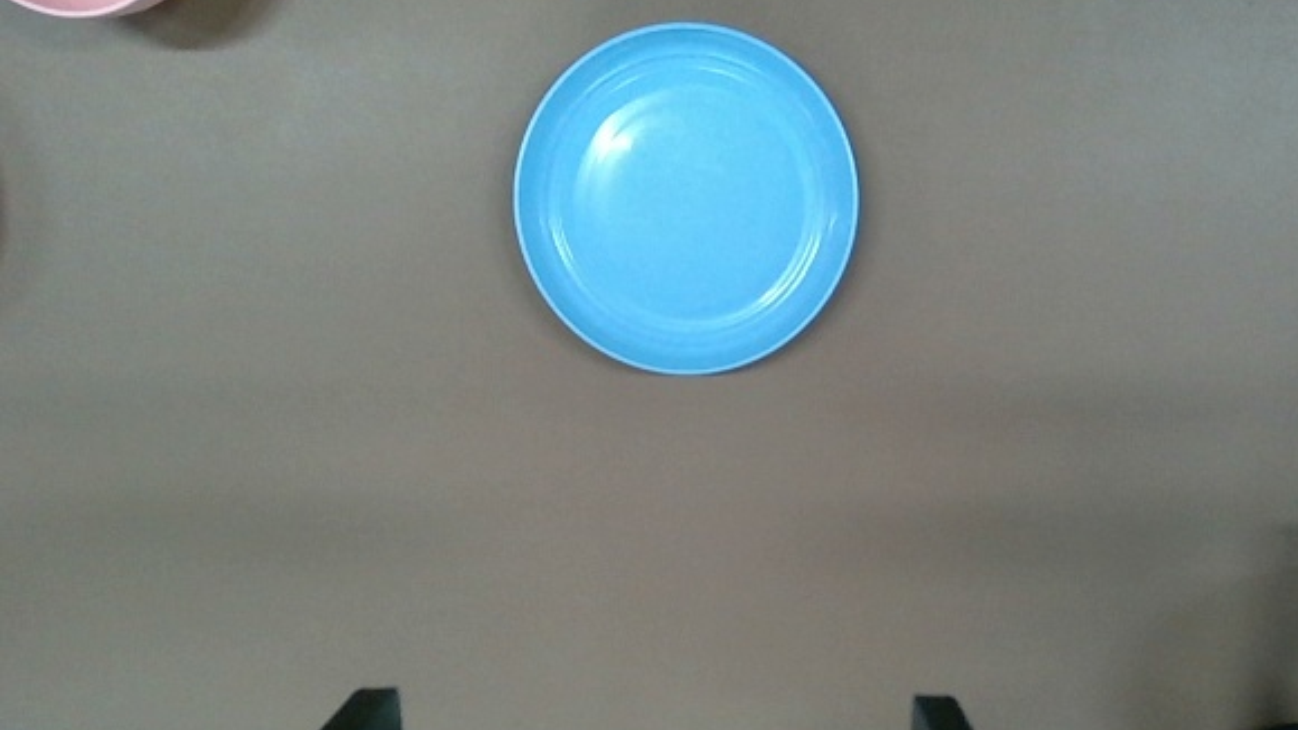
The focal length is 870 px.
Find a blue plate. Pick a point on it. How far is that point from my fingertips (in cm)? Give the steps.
Where the fingertips would meet: pixel (664, 715), depth ≈ 16.4 cm
Blue plate: pixel (688, 200), depth ≈ 51.3 cm
Forward = object depth − fingertip depth = 51.3 − 16.4 = 34.9 cm
Right of the fingertips ≈ -0.9 cm
Down from the fingertips ≈ -17.8 cm
Total distance = √(forward² + right² + down²) = √(34.9² + (-0.9)² + (-17.8)²) = 39.2 cm
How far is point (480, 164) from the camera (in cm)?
51.7
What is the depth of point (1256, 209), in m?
0.517
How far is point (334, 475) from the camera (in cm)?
56.0
